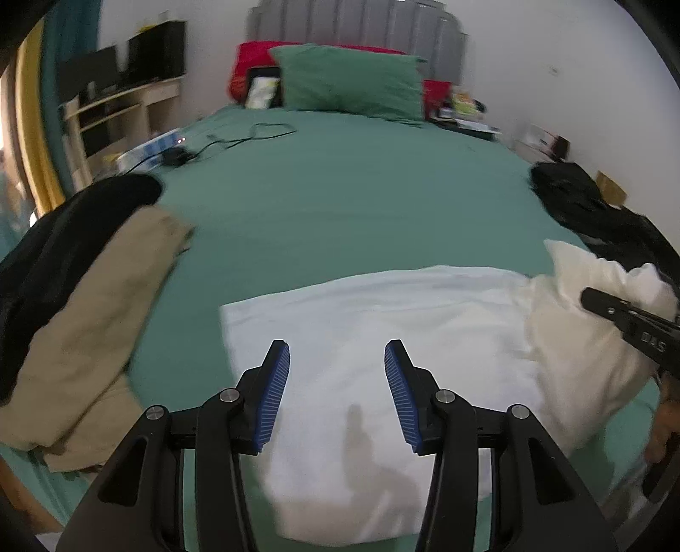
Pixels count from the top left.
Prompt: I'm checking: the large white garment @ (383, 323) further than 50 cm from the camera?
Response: No

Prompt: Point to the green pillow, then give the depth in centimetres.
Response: (349, 81), 87.4 cm

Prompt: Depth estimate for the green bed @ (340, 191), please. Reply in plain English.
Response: Somewhere near 41.0 cm.

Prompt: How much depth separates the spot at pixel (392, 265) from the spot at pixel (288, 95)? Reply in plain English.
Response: I'd say 66.3 cm.

